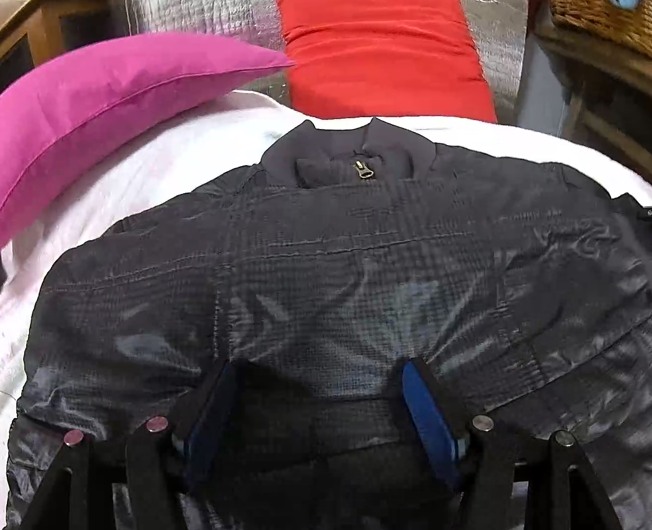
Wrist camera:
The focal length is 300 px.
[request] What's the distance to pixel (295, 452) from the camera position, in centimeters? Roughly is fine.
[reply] 9 cm
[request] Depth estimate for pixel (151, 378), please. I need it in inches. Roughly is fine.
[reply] 4 in
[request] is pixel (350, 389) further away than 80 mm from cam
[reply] yes
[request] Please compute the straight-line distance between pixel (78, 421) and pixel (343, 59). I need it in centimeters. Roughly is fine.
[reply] 57 cm
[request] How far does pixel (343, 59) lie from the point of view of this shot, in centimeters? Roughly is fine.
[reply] 44 cm
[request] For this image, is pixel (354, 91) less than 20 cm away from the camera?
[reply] no
